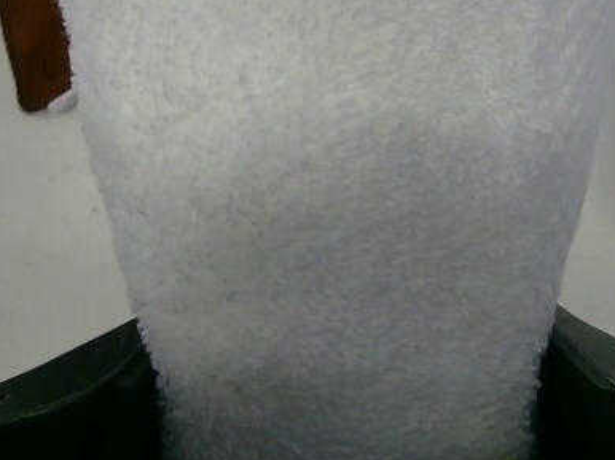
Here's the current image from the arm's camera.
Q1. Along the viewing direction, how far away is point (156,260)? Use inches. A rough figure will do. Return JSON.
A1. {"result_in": 3}

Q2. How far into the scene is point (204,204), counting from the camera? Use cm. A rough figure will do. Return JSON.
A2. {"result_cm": 8}

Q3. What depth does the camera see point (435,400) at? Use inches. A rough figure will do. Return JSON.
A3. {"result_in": 3}

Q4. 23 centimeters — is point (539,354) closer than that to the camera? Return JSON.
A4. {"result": true}

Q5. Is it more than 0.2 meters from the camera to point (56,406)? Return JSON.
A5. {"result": false}

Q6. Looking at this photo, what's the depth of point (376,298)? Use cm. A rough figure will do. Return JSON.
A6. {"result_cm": 8}

